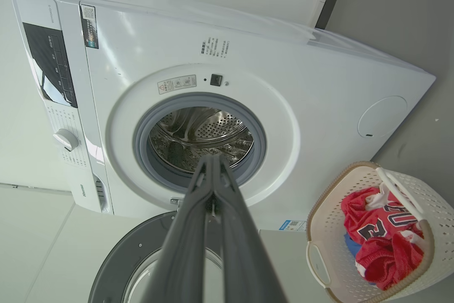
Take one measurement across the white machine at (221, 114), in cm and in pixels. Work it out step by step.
Physical span ≈ 82.2 cm
Endpoints: (42, 99), (393, 130)
Apparent span = √((393 − 42)² + (130 − 99)²) = 352 px
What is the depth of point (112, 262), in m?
0.551
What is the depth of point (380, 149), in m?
0.555
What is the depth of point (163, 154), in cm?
71.2
